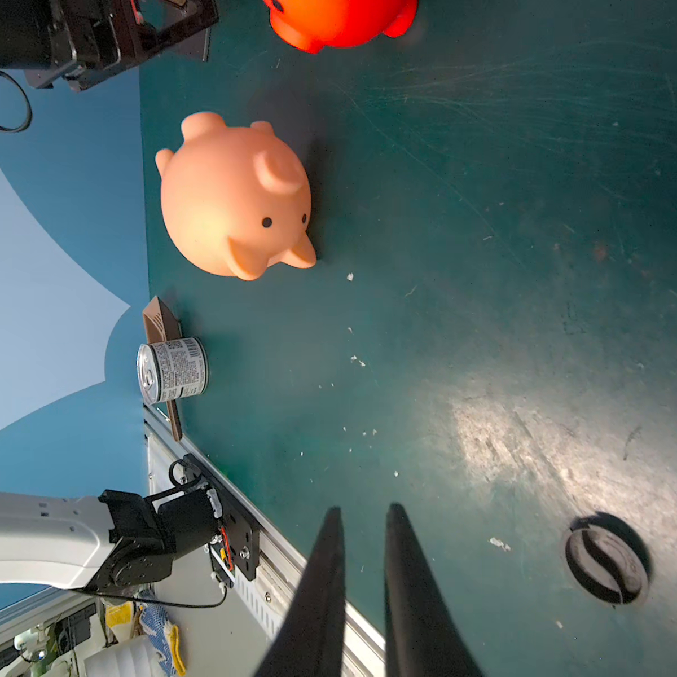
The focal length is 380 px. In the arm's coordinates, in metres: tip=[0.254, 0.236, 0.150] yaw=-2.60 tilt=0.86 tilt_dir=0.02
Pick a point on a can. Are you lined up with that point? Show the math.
Can: at (171, 373)
Where the gripper would land if lowered straight down: (553, 412)
Error right in the picture ≈ -0.419 m
Error up in the picture ≈ -0.037 m, ignoring height (the point only appears above the landing spot because of the viewpoint)
Picture right, in the arm's axes = (cos(yaw), sin(yaw)) = (cos(-2.60), sin(-2.60)) = (-0.857, -0.516)
Picture up, in the arm's axes = (-sin(yaw), cos(yaw)) = (0.516, -0.857)
Move = error right · picture right + error up · picture up = -0.419 · (-0.857, -0.516) + (-0.037) · (0.516, -0.857) = (0.340, 0.248) m
Goal = tip + move = (0.254, 0.236) + (0.340, 0.248) = (0.594, 0.484) m
Distance to move = √(0.340² + 0.248²) = 0.421 m
Lined up (within 0.02 m)? 0.421 ≥ 0.02, so no
